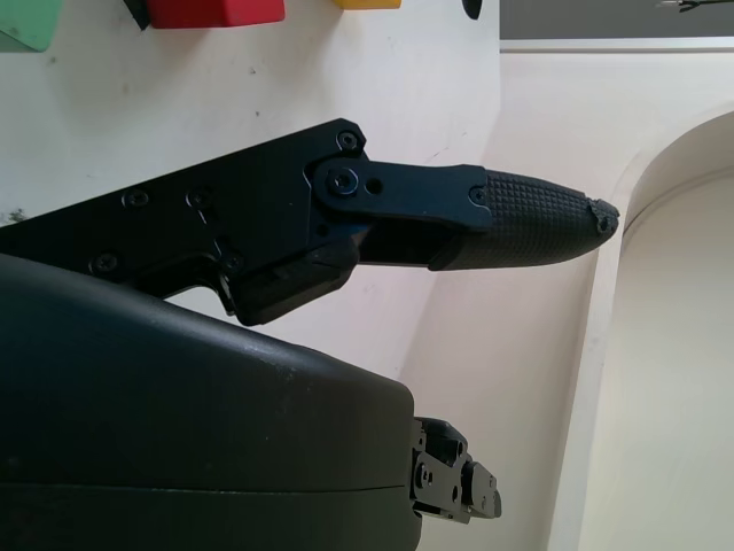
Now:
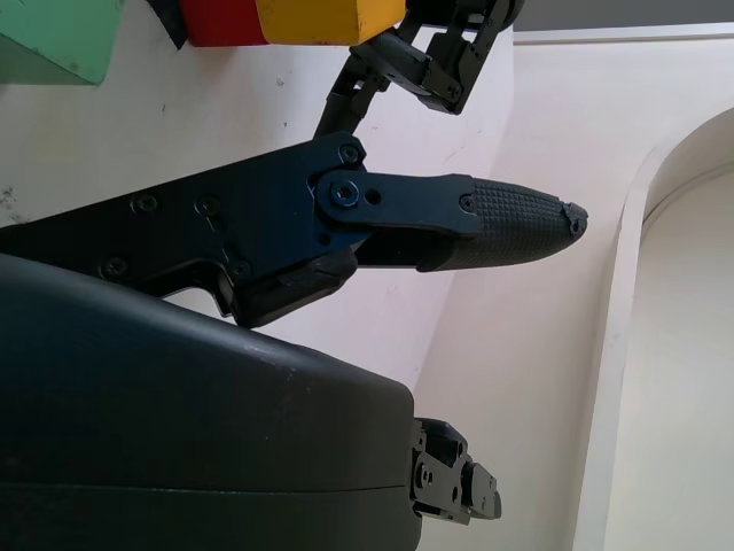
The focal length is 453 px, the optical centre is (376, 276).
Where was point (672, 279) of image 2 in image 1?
[653, 286]
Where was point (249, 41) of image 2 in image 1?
[212, 24]
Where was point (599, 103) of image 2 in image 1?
[585, 111]
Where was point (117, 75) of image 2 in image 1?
[72, 52]
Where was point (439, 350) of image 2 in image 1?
[421, 353]
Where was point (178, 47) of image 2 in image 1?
[141, 28]
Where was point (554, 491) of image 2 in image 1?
[531, 496]
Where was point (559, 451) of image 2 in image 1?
[537, 456]
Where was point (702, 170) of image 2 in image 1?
[684, 179]
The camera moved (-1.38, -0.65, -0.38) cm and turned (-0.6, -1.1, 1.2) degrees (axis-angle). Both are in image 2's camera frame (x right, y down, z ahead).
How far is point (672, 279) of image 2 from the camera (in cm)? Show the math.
Match in image 1: (653, 286)
Lens distortion: small
Corrected for the turn = (653, 286) rotated by (0.6, 1.1, -1.2) degrees = (665, 275)
Shift in x = 665 - 672 = -7 px, too small to triangulate
Depth ≈ 74.3 cm
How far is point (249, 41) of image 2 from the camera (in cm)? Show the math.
Match in image 1: (212, 24)
Lens distortion: small
Corrected for the turn = (212, 24) rotated by (0.6, 1.1, -1.2) degrees = (216, 23)
Shift in x = 216 - 249 = -33 px
Pixels from centre = 216 - 376 = -160 px
Depth = (focal length · move right - pixels from centre · move ahead) / shift = (453 · (-1.38) - (-160) · (-0.38)) / (-33) = (-625.14 - 60.8) / (-33) = -685.94 / (-33) = 20.8 cm
